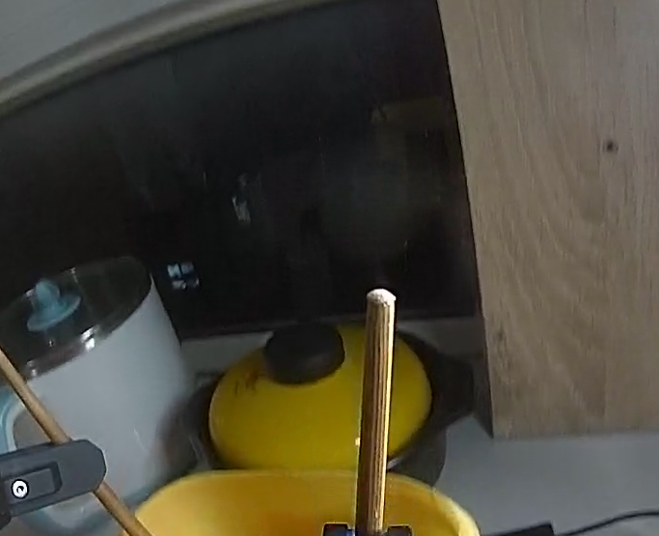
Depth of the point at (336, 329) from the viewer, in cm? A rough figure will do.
37 cm
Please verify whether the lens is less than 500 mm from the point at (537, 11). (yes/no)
Yes
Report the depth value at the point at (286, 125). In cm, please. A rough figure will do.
48 cm
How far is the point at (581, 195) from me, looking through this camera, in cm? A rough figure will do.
34 cm
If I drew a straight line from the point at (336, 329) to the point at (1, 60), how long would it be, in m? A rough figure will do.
0.36 m
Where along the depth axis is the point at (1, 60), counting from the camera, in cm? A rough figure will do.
43 cm
